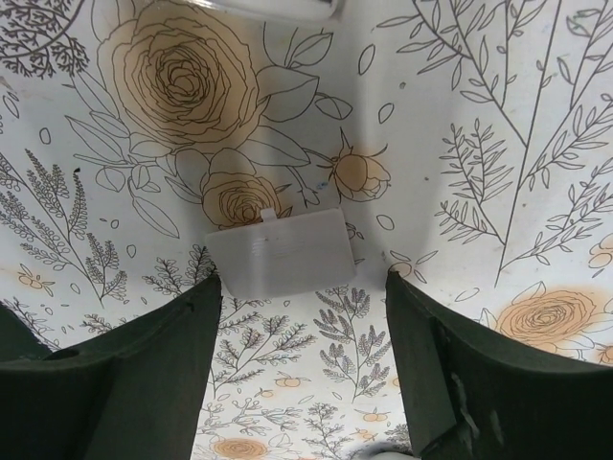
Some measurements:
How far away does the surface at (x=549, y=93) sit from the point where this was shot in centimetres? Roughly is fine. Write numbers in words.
ten centimetres
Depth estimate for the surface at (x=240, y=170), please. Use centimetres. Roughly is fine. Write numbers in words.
twelve centimetres
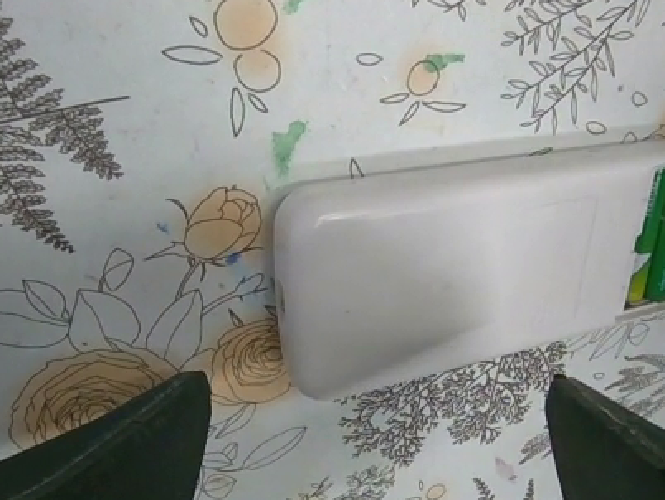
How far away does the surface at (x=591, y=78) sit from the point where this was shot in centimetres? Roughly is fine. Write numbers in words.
seventeen centimetres
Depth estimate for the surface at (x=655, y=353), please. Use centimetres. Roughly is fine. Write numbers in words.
twenty-three centimetres
